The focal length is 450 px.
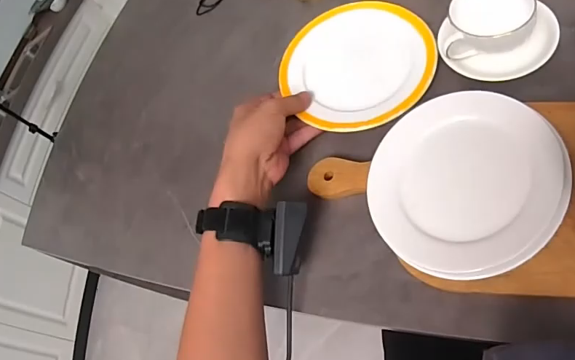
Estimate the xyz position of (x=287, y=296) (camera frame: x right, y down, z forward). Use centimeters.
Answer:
(-0.3, 11.3, 43.4)

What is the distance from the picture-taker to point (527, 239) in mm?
313

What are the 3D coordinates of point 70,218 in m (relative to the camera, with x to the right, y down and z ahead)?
(-0.411, 0.055, 0.761)

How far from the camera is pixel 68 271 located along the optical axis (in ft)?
6.358

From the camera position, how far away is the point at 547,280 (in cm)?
30.4

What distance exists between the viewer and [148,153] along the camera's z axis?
0.693m

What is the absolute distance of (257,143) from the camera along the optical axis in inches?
16.85

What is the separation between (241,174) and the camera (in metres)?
0.411

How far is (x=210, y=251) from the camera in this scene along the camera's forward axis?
388 mm

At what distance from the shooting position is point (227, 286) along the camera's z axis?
0.376 metres

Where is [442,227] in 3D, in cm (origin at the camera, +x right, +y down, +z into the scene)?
(12.8, 3.9, 35.4)

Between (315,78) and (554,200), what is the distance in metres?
0.304

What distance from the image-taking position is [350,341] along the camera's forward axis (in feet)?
4.018
